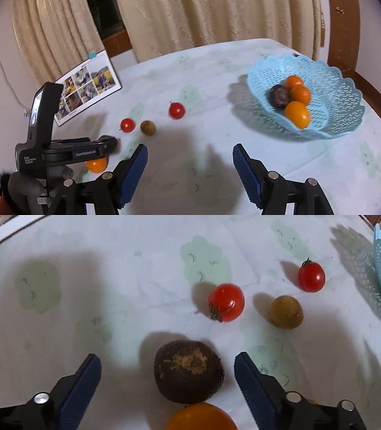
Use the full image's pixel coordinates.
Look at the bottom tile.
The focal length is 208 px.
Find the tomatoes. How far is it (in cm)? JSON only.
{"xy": [226, 303], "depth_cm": 13.4}
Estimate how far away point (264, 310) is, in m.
0.15
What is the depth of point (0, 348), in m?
0.12
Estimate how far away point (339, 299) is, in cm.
16.2
